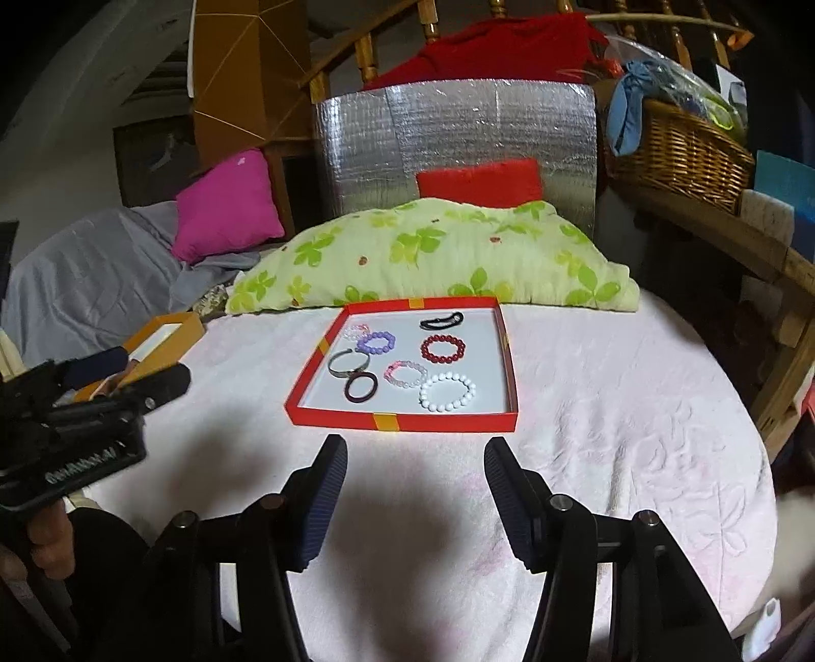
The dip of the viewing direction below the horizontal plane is 31 deg.
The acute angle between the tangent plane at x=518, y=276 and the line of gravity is 22 deg.
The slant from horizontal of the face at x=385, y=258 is 39 deg.
